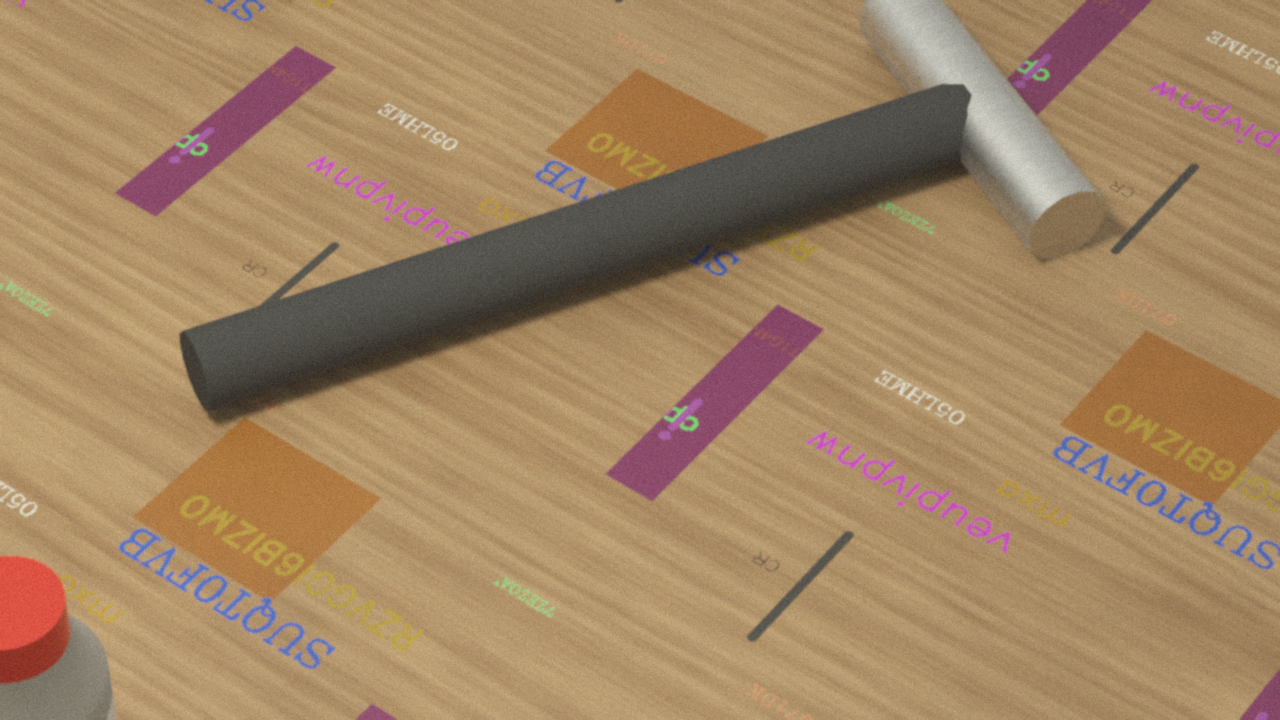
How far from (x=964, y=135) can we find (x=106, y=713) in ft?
1.149

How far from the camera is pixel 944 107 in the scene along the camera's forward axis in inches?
43.87

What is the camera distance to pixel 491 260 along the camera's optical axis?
106.7 cm

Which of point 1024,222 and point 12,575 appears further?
point 1024,222

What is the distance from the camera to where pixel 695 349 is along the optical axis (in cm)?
107.7

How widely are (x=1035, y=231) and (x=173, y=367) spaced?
0.262 meters

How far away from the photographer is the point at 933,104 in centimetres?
111.5

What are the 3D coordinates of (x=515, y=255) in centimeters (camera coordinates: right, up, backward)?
(-3.7, 3.1, -106.9)

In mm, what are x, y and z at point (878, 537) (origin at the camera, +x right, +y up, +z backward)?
(68, -51, -1027)

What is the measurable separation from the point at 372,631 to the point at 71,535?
9.4cm

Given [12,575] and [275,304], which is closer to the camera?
[12,575]

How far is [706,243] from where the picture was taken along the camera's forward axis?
109.6 cm

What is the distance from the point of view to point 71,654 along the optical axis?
2.934 feet

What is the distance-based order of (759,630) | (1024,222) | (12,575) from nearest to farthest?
1. (12,575)
2. (759,630)
3. (1024,222)

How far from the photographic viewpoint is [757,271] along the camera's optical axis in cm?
110.0

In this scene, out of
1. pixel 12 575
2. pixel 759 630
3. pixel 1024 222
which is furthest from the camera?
pixel 1024 222

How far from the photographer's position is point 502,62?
45.80 inches

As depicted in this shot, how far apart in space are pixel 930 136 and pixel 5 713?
1.204ft

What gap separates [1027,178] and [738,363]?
107mm

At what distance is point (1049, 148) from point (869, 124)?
0.055m

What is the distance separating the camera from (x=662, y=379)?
1.069 metres

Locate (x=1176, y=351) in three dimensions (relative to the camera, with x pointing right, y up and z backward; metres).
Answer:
(0.160, 0.003, -1.079)

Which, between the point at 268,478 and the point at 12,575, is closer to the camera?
the point at 12,575
